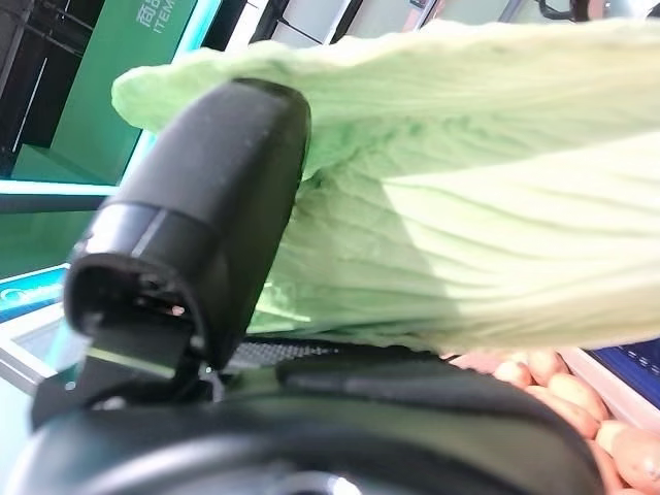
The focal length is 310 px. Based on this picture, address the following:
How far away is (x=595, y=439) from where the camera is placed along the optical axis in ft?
1.255

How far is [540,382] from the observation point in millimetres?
524
